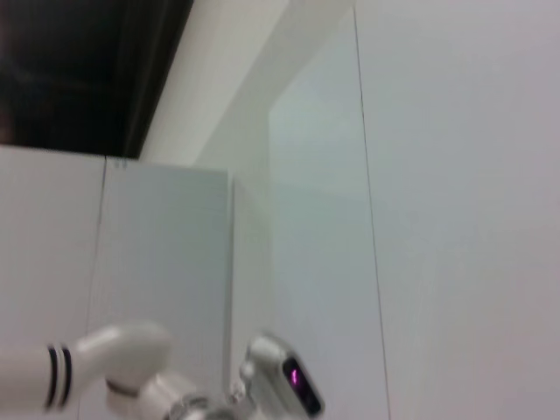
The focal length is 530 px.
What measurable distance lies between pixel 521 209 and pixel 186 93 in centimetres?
182.2

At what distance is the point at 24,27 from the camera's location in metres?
3.30

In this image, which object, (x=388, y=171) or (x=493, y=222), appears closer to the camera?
(x=493, y=222)

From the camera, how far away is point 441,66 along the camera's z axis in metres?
0.65

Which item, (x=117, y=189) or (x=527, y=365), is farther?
(x=117, y=189)

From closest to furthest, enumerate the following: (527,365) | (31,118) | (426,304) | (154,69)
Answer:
(527,365) → (426,304) → (154,69) → (31,118)

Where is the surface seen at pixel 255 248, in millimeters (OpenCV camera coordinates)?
(-72, 86, 1228)

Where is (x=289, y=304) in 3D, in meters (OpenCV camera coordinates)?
(0.006, 0.179, 1.015)

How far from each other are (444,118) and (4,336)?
1057mm

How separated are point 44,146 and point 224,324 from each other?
304.0 centimetres

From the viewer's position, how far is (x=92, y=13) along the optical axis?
3191 millimetres

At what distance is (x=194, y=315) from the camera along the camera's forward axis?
1.34 m

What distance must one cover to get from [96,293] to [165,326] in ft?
0.60

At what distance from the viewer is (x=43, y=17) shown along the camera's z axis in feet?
10.63

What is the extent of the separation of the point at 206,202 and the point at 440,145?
2.959 feet

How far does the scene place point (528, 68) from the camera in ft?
1.74

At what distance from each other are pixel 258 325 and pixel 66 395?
0.71 metres

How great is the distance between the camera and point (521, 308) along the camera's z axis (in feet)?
1.68

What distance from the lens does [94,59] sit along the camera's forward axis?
3.44 meters

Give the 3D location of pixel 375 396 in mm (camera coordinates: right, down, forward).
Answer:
(121, 250, 719)

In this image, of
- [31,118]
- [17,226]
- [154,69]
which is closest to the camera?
[17,226]

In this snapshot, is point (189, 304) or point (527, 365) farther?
point (189, 304)

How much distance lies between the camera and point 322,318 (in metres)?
0.88
